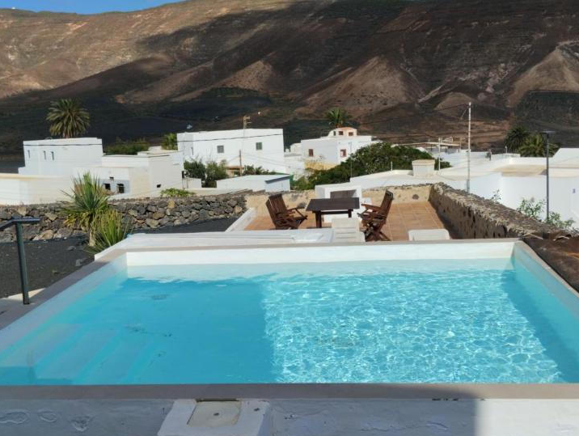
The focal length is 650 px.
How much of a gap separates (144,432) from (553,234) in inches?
193

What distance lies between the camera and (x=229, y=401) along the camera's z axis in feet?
9.71

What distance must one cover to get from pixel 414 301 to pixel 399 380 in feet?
5.38

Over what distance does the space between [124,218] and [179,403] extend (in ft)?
37.2

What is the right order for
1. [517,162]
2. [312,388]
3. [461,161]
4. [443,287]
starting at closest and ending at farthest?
[312,388]
[443,287]
[517,162]
[461,161]

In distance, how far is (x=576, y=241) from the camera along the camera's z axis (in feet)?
19.9

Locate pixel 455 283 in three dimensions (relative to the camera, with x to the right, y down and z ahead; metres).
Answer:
(1.66, 0.65, 6.59)

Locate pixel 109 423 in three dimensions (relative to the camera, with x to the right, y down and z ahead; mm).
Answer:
(-824, 939, 3019)

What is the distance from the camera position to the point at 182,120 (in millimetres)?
78468

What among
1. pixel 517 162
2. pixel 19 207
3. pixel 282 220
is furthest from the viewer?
pixel 517 162

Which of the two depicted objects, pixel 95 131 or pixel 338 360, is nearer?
pixel 338 360

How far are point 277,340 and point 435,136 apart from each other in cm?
5568

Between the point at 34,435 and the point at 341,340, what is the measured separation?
279cm

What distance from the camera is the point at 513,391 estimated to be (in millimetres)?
3004

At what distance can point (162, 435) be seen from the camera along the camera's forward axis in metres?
2.64

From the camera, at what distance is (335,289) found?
6.54 m

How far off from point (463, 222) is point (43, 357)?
23.6 ft

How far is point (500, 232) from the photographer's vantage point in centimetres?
796

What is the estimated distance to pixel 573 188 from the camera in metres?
19.8

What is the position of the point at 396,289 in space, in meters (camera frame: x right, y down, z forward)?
(1.05, 0.71, 6.49)

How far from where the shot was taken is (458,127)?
60994 mm

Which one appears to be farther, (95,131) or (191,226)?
(95,131)
